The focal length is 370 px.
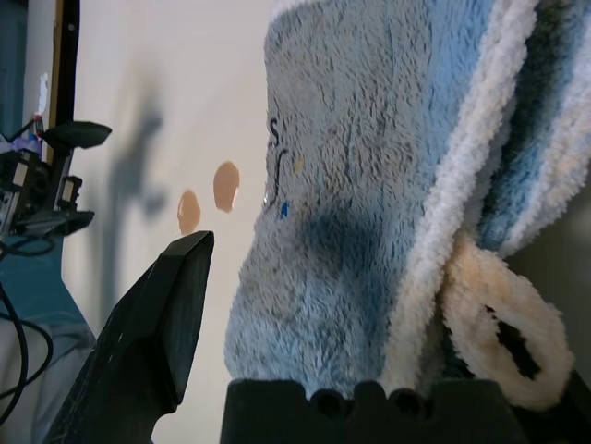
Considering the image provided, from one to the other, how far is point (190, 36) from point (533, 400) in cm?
29.2

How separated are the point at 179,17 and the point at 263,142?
17.2 centimetres

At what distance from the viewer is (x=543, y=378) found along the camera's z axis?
0.220 ft

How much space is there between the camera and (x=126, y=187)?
1.373ft

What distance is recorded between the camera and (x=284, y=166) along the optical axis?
0.15m

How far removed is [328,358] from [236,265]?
10.3 cm

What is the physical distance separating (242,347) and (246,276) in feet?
0.10

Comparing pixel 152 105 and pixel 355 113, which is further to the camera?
pixel 152 105

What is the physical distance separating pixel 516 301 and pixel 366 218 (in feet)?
0.17

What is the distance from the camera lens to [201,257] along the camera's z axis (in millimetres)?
107

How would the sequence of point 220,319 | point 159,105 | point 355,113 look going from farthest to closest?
point 159,105 → point 220,319 → point 355,113

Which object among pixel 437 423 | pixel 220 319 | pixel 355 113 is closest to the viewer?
pixel 437 423

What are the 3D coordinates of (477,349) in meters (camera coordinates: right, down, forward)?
(0.040, 0.027, 0.076)

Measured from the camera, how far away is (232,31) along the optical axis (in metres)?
0.22

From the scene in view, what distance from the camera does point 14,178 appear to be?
0.31 metres

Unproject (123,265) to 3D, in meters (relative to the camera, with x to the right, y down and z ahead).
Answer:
(-0.197, 0.051, 0.426)

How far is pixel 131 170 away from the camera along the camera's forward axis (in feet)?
1.31

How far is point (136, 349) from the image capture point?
0.237ft

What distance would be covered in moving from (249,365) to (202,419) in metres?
0.14

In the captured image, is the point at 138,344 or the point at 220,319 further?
the point at 220,319

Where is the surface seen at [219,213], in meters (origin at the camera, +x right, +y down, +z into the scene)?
(-0.046, -0.005, 0.235)

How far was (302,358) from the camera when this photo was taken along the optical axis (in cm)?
13.3

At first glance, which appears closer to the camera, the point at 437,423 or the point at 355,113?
the point at 437,423
